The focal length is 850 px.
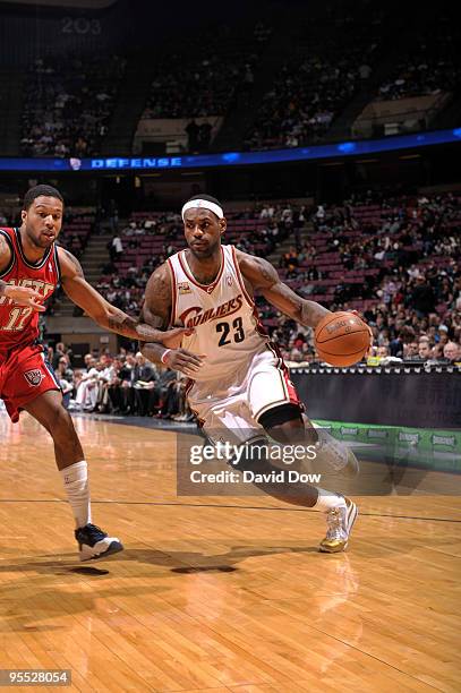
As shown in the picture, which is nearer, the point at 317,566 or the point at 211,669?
the point at 211,669

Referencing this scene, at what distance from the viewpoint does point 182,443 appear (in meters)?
11.1

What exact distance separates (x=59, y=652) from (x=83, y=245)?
88.6 feet

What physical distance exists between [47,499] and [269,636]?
380 centimetres

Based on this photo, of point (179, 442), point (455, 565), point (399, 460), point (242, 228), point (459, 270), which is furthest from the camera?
point (242, 228)

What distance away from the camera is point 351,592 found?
3570 millimetres

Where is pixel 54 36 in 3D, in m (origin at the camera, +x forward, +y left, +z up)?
(34.28, 7.11, 12.55)

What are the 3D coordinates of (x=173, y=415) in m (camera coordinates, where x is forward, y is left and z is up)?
(15.09, 1.01, -1.22)

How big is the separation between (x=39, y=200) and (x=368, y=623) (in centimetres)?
258

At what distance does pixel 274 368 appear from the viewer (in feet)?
14.9

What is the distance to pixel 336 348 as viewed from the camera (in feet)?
14.6

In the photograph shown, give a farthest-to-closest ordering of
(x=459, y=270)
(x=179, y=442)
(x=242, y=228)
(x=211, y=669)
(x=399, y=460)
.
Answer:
(x=242, y=228), (x=459, y=270), (x=179, y=442), (x=399, y=460), (x=211, y=669)

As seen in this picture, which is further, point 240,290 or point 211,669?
point 240,290

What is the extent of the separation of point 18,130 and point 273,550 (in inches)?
1177

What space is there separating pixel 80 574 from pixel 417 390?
5535mm

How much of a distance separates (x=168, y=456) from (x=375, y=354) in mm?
3642

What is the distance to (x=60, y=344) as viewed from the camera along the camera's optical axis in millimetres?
20469

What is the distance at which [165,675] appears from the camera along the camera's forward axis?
2557 millimetres

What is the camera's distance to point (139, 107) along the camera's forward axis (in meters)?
32.2

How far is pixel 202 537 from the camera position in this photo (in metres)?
4.96

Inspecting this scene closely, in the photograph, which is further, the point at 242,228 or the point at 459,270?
the point at 242,228

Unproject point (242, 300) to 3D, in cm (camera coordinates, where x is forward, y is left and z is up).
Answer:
(458, -7, 25)

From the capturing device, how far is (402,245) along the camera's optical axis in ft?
71.0
